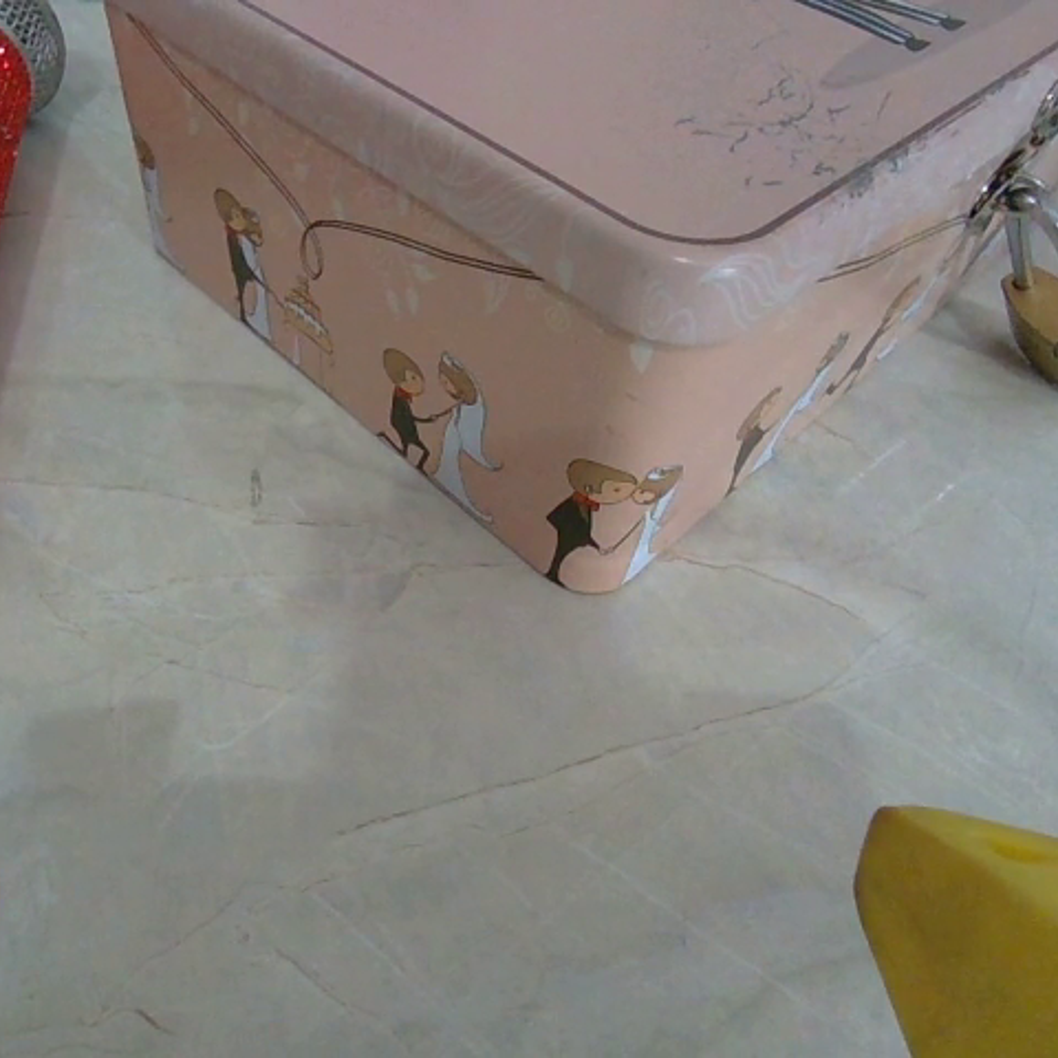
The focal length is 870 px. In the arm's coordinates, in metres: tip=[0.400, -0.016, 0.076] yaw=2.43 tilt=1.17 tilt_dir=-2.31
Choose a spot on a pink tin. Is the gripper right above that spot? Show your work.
Pink tin: pixel (583, 247)
Spot straight below the gripper: (397, 991)
Gap right in the image ≈ 0.023 m
Gap up in the image ≈ 0.081 m
Image right, in the arm's axes = (cos(yaw), sin(yaw)) = (cos(2.43), sin(2.43)) = (-0.757, 0.653)
Image up, in the arm's axes = (-sin(yaw), cos(yaw)) = (-0.653, -0.757)
Move = gap right * image right + gap up * image up = 0.023 * (-0.757, 0.653) + 0.081 * (-0.653, -0.757) = (-0.070, -0.046) m
New position = tip + move = (0.400, -0.016) + (-0.070, -0.046) = (0.330, -0.062) m
Length of the move = sqrt((-0.070)^2 + (-0.046)^2) = 0.084 m
Lined up (within 0.02 m)? 0.084 >= 0.02, so no
